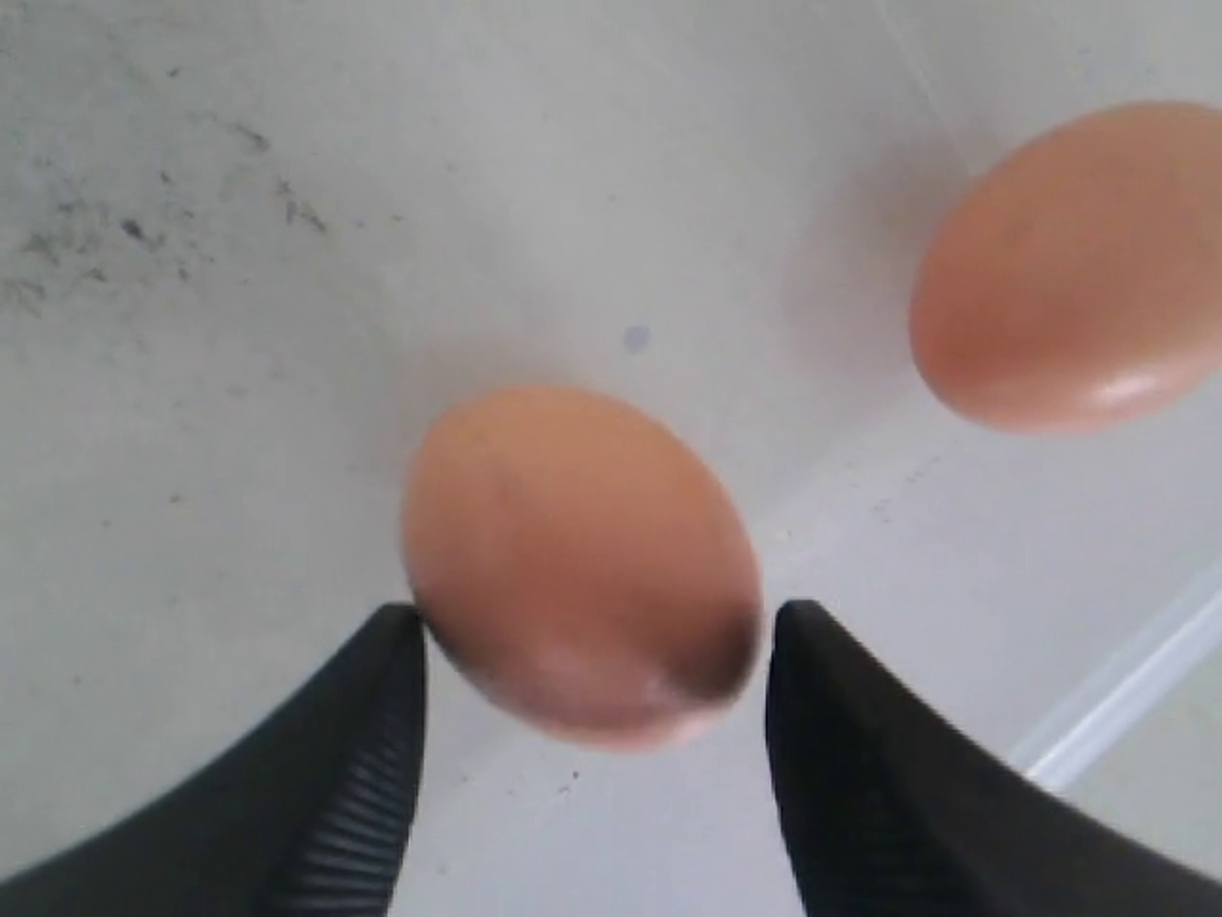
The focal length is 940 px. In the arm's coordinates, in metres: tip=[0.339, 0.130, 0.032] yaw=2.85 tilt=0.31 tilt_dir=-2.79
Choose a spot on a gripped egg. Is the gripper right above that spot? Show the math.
Gripped egg: pixel (575, 554)
Going straight down, the gripper lands at: (604, 668)
Gap right in the picture ≈ -0.006 m
Gap up in the picture ≈ 0.019 m
Picture right, in the arm's axes = (cos(yaw), sin(yaw)) = (cos(2.85), sin(2.85)) = (-0.958, 0.287)
Picture up, in the arm's axes = (-sin(yaw), cos(yaw)) = (-0.287, -0.958)
Move = gap right * picture right + gap up * picture up = -0.006 * (-0.958, 0.287) + 0.019 * (-0.287, -0.958) = (0.000, -0.020) m
Goal = tip + move = (0.339, 0.130) + (0.000, -0.020) = (0.339, 0.110) m
Length of the move = sqrt(0.000^2 + (-0.020)^2) = 0.02000 m
Lined up (within 0.02 m)? 0.02000 >= 0.02, so no
